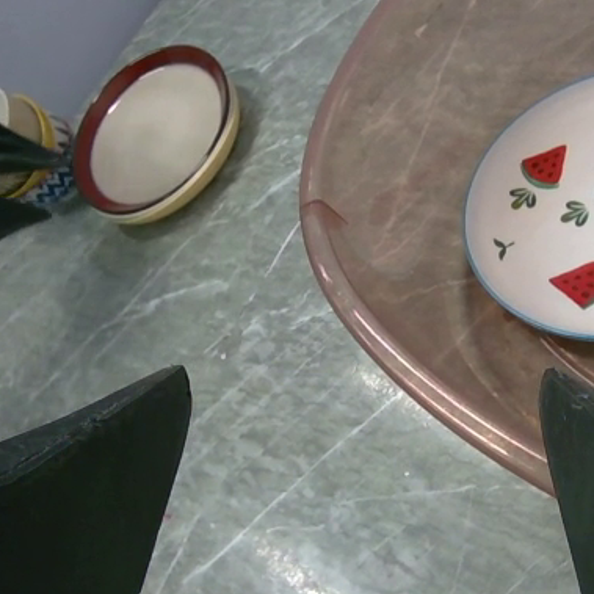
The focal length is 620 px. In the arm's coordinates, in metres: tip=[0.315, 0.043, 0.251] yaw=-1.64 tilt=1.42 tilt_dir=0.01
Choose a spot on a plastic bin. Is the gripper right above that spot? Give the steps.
Plastic bin: at (387, 328)
Going straight down, the gripper lands at: (570, 542)
Offset right in the image ≈ -0.037 m
Offset up in the image ≈ 0.068 m
Image right, in the arm's axes = (cos(yaw), sin(yaw)) = (cos(-1.64), sin(-1.64)) = (-0.069, -0.998)
Image up, in the arm's axes = (-sin(yaw), cos(yaw)) = (0.998, -0.069)
Move = offset right · image right + offset up · image up = -0.037 · (-0.069, -0.998) + 0.068 · (0.998, -0.069) = (0.070, 0.032) m
New position = tip + move = (0.315, 0.043) + (0.070, 0.032) = (0.385, 0.075) m
Distance to move = √(0.070² + 0.032²) = 0.077 m
Lined up (within 0.02 m)? 0.077 ≥ 0.02, so no
